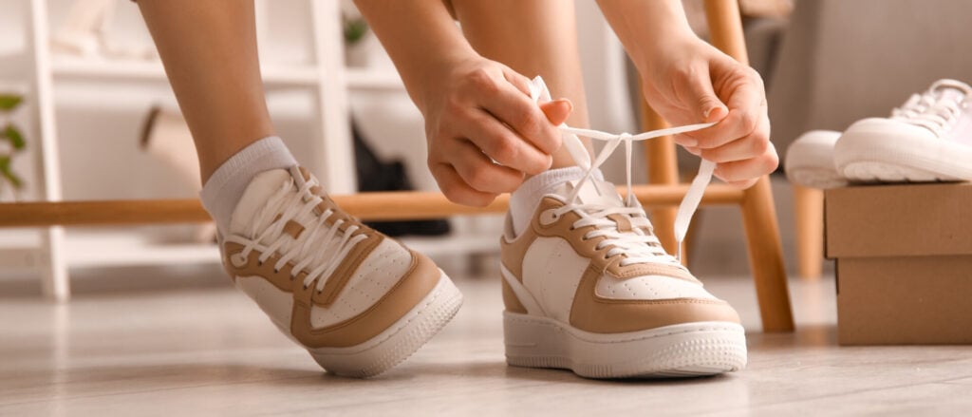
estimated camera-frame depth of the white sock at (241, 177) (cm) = 143.8
